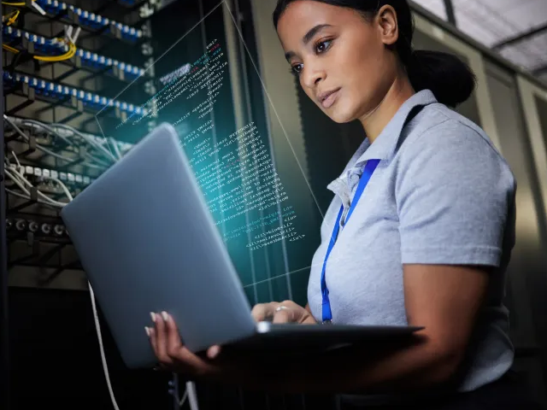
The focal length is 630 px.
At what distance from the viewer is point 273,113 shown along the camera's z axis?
161cm

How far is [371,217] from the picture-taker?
0.99 metres

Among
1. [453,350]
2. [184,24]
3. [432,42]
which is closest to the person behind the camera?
[453,350]

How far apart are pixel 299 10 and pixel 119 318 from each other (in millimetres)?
651

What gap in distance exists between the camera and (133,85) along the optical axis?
1619mm

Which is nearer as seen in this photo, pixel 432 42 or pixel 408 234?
pixel 408 234

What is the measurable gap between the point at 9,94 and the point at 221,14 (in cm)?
58

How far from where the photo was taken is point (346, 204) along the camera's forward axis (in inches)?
44.7

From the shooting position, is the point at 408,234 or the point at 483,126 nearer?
the point at 408,234

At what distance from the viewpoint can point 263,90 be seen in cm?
158

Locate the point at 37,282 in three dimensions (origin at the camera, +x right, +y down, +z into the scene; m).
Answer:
(-0.58, 0.19, 1.57)

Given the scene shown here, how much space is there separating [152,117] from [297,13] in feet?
1.22

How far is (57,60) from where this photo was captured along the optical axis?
5.45 ft

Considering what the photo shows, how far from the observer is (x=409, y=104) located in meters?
1.06

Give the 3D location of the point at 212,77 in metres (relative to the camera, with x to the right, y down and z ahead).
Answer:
(-0.12, -0.25, 1.21)

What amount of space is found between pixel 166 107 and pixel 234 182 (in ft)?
0.88

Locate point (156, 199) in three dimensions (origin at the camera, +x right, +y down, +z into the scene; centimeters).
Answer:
(-15, -1, 81)

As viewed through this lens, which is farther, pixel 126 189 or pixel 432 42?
pixel 432 42

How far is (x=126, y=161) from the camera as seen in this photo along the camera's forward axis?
85 cm

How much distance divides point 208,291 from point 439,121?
44cm

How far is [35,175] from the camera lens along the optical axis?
158 centimetres

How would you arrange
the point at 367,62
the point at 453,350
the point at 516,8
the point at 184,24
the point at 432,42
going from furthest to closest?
the point at 516,8, the point at 432,42, the point at 184,24, the point at 367,62, the point at 453,350

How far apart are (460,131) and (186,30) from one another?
109 cm
